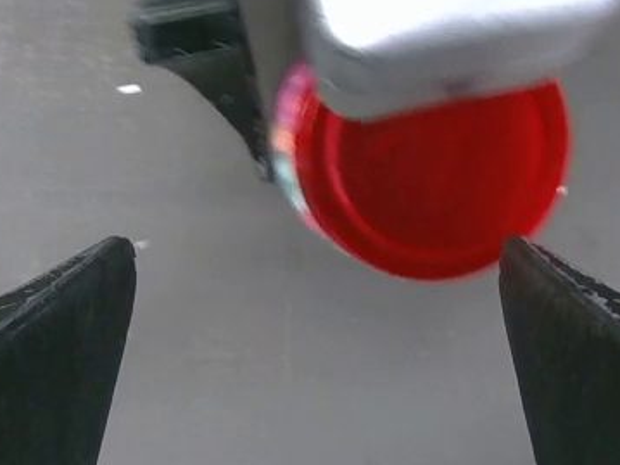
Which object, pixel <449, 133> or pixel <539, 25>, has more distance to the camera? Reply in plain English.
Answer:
I'd go with pixel <449, 133>.
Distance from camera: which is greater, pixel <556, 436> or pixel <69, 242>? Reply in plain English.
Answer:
The more distant is pixel <69, 242>.
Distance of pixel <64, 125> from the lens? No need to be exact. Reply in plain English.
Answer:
Somewhere near 26 cm.
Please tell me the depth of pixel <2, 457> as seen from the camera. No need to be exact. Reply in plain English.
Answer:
About 9 cm from the camera.
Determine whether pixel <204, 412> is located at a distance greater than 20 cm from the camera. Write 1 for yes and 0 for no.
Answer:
1
